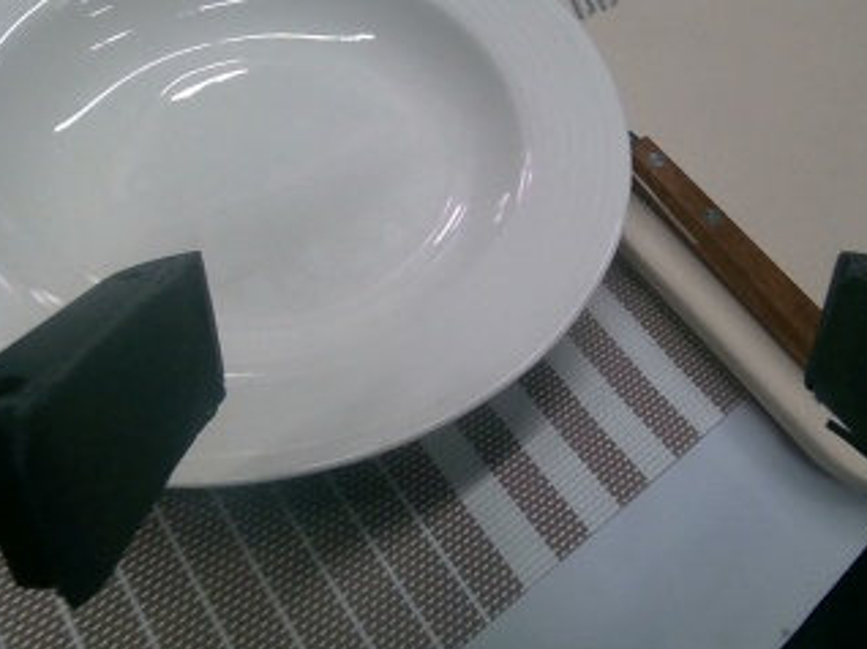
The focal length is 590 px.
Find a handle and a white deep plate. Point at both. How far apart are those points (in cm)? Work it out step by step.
Handle: at (751, 276), depth ≈ 18.6 cm
White deep plate: at (366, 145), depth ≈ 19.7 cm
Difference in the image plane ≈ 13.1 cm
Depth difference = 19.7 - 18.6 = 1.1 cm
Distance = √(difference in the image plane² + depth difference²) = √(13.1² + 1.1²) = 13.1 cm
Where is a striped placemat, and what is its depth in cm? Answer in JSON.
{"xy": [369, 557], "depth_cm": 14.6}
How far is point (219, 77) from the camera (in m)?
0.200
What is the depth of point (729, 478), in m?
0.170
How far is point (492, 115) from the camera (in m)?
0.194
